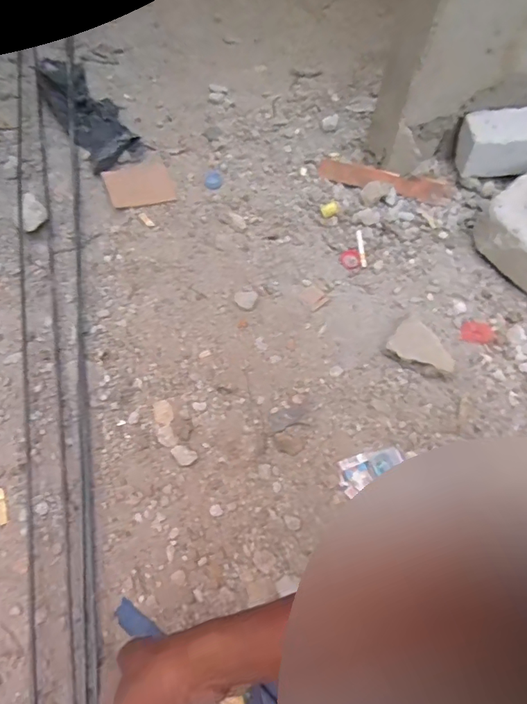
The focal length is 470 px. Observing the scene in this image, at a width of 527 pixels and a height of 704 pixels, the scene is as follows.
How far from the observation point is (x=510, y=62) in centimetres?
67.6

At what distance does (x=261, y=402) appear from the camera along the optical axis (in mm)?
637

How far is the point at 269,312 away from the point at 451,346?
267mm

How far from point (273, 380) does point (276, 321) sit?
94mm

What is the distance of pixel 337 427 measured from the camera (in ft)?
2.04

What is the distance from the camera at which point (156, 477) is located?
1.923ft

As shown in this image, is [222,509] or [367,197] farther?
[367,197]

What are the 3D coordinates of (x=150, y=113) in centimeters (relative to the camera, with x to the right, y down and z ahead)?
(-21.3, -44.7, 88.7)

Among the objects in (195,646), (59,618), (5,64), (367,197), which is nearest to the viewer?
(195,646)

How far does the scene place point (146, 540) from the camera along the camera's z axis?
0.55 meters

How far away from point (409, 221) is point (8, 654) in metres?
0.78

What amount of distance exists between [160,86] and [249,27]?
0.969ft

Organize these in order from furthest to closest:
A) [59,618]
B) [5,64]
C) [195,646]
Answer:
[5,64]
[59,618]
[195,646]

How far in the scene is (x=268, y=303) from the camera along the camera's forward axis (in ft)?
2.32

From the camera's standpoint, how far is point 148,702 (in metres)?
0.35

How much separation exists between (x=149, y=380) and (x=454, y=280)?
0.48 m

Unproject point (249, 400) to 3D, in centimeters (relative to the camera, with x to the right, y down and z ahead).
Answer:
(-1.8, 6.5, 63.8)

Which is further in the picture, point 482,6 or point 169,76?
point 169,76

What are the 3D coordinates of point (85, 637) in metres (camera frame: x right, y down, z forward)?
(-0.182, 0.292, 0.485)

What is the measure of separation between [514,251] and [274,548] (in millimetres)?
532

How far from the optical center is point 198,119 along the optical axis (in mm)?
893

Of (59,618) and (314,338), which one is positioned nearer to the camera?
(59,618)

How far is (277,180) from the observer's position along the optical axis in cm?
84.2
